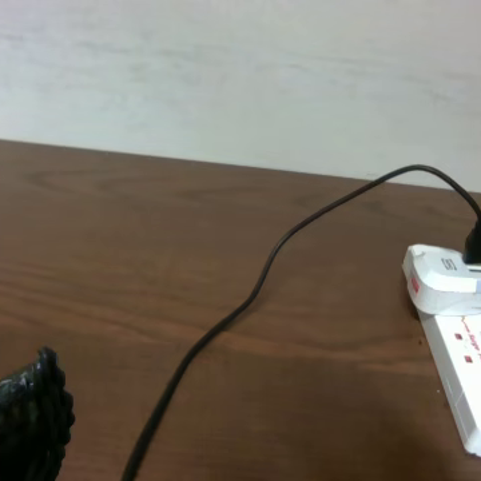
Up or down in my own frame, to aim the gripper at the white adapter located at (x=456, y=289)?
down
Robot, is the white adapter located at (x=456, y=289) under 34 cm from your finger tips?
yes
